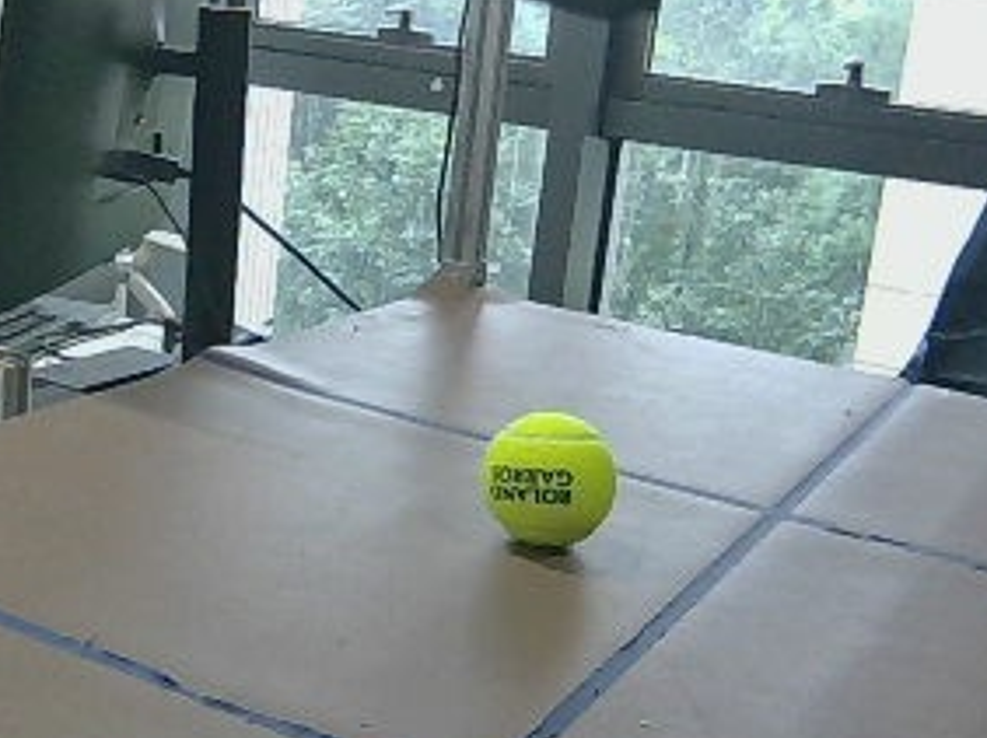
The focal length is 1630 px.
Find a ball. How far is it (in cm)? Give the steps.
Position in the image: (551, 463)
Edge pixels: (549, 414), (549, 547)
Size in the image = 547 - 414 = 133 px
True size: about 6.6 cm
Depth = focal length * true size / size in the image = 1630 * 6.6 / 133 = 80.9 cm
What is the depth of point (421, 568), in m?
0.783
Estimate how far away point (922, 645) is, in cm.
75.3
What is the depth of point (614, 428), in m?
1.052
